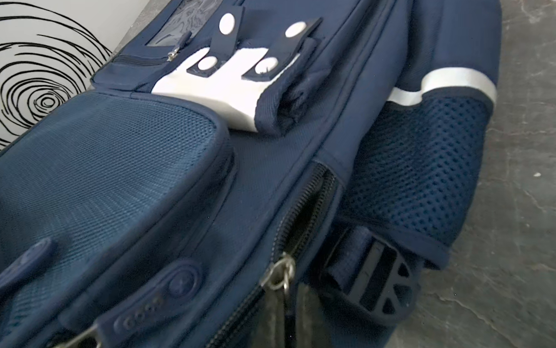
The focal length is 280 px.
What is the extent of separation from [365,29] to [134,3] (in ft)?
1.992

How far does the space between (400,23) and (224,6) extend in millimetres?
169

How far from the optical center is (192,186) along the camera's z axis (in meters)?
0.114

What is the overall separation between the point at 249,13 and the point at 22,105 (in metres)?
0.546

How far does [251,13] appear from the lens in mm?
210

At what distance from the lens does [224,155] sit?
0.403 feet

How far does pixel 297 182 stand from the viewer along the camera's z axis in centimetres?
11.2

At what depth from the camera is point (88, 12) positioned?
0.527m

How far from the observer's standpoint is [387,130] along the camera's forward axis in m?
0.135

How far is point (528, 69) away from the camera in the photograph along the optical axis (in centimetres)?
17.1

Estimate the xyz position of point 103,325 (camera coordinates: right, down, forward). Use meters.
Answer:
(-0.049, 0.039, 0.086)

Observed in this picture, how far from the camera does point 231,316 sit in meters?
0.099

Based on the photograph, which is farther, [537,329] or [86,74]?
[86,74]

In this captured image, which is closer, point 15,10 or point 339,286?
point 339,286

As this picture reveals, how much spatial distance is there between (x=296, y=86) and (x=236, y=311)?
0.091 m

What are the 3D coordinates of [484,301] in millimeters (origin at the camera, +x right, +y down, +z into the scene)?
(110, 63, 152)

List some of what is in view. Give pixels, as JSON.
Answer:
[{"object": "mesh side pocket", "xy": [417, 172]}, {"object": "clear window pocket", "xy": [188, 19]}]

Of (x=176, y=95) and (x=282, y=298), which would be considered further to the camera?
(x=176, y=95)
